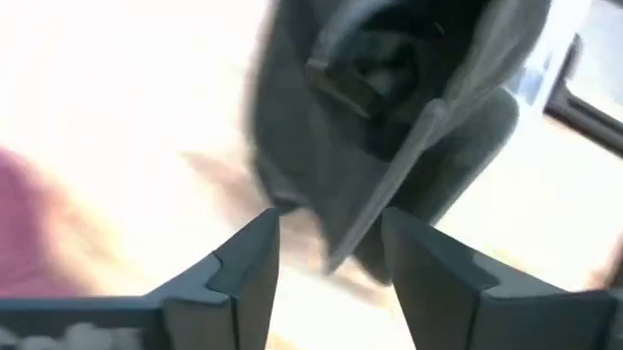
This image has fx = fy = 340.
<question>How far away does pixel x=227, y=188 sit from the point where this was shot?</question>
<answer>0.329 m</answer>
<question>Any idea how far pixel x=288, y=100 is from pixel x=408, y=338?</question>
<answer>0.239 m</answer>
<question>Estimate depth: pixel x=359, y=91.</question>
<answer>0.195 m</answer>
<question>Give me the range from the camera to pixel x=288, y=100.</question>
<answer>0.238 m</answer>
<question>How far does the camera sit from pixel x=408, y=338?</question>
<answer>0.310 m</answer>
